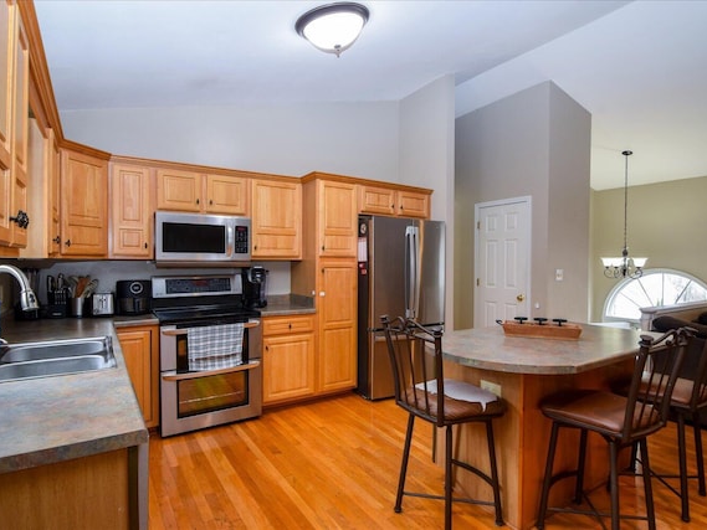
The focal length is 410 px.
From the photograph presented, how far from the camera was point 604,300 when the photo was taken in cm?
755

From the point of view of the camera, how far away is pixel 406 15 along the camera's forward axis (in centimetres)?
271

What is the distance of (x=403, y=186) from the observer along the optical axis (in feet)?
13.6

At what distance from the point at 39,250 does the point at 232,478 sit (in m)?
1.65

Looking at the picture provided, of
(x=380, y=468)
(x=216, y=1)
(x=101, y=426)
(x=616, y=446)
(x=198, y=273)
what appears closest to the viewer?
(x=101, y=426)

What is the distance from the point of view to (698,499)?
2225 millimetres

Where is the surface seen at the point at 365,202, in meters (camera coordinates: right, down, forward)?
(0.12, -0.60, 3.96)

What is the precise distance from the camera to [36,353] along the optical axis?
198 cm

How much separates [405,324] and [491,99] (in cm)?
405

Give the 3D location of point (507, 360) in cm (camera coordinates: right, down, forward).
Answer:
(67, 42, 177)

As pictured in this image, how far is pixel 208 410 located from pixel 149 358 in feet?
1.94

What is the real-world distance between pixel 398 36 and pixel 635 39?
244 centimetres

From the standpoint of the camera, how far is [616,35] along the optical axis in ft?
12.4

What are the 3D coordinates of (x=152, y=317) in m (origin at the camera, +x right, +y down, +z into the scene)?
(-1.50, 0.39, 3.06)

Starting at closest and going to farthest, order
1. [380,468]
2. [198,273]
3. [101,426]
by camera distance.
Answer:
[101,426]
[380,468]
[198,273]

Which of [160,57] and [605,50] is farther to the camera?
[605,50]

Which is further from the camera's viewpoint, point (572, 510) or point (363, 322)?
point (363, 322)

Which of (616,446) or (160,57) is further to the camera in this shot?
(160,57)

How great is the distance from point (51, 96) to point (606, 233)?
8.24m

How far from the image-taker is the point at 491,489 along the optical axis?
2100 millimetres

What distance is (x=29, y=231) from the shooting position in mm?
2029

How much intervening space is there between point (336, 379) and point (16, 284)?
8.58 ft

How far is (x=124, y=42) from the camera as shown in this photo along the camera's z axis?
2272mm
